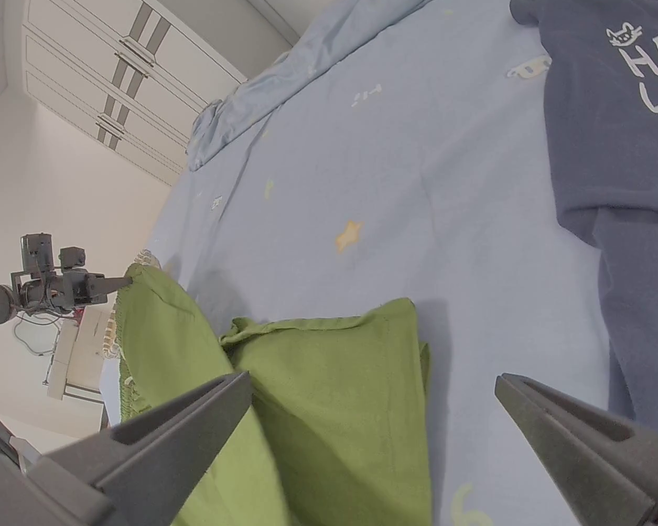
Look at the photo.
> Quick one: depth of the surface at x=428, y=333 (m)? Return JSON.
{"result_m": 0.159}
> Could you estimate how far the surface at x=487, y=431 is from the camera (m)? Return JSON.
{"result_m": 0.114}
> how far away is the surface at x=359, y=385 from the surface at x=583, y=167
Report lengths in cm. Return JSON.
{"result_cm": 19.7}
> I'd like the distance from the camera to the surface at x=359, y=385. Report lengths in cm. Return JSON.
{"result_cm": 16.6}
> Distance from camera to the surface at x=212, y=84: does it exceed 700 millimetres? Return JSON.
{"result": true}
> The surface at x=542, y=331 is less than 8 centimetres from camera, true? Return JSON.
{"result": false}
